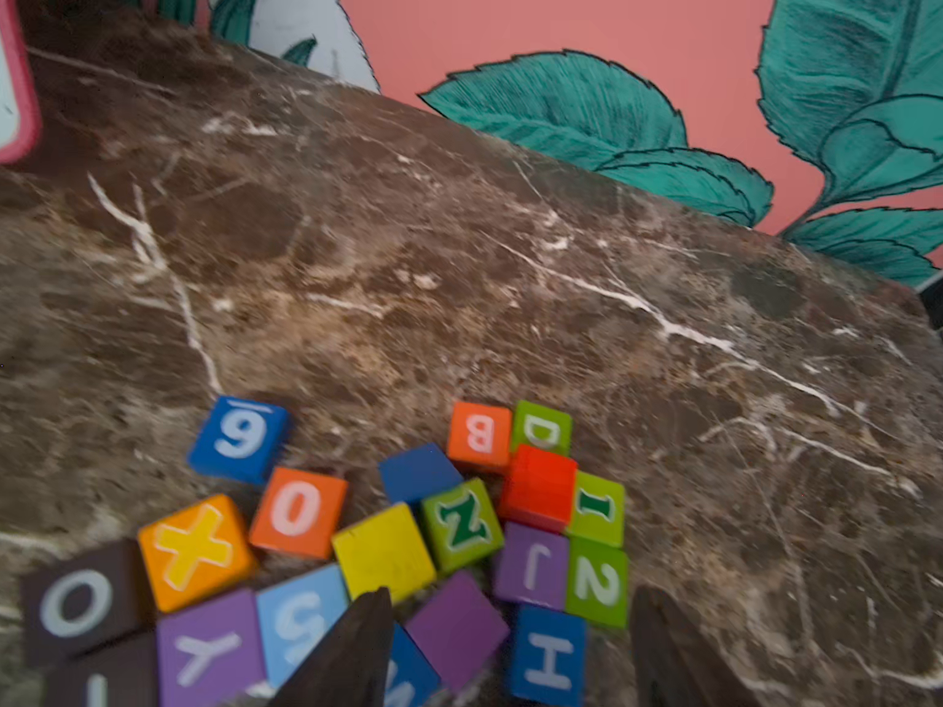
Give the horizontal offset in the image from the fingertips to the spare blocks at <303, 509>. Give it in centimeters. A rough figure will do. left by 8
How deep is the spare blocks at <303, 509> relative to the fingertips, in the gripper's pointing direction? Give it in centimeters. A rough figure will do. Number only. 7
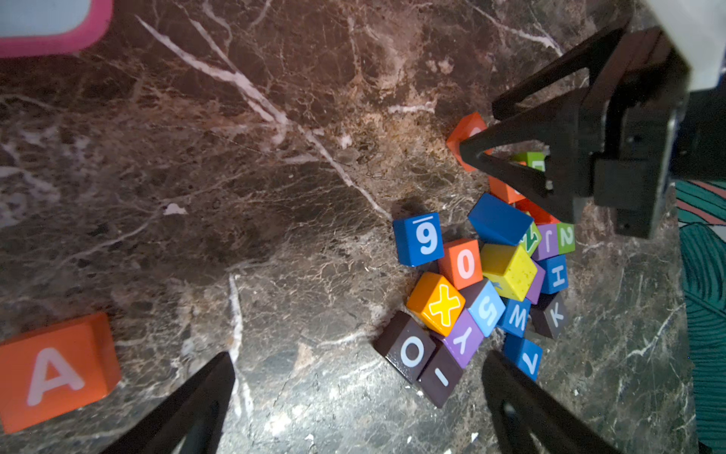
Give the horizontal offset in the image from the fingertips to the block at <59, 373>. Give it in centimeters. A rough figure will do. left by 12
